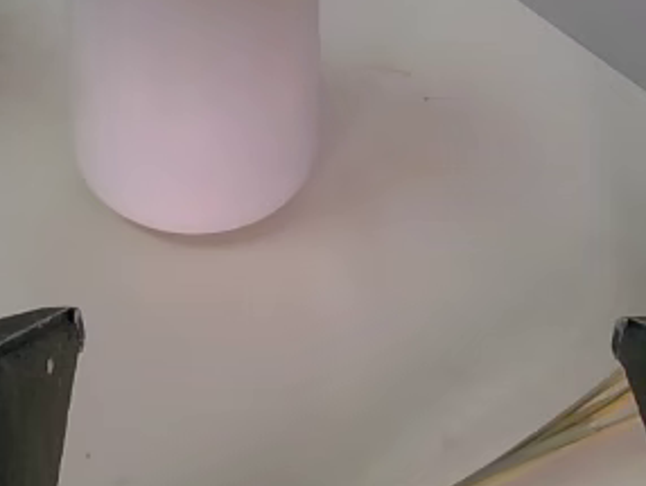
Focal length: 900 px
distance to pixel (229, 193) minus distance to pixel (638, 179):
-0.062 m.
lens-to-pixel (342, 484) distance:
0.247 m.
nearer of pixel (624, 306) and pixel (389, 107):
Pixel (624, 306).
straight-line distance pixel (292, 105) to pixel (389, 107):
0.085 m.
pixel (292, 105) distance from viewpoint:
0.258 m.
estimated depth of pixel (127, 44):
0.230 m.
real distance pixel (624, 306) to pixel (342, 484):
0.110 m.
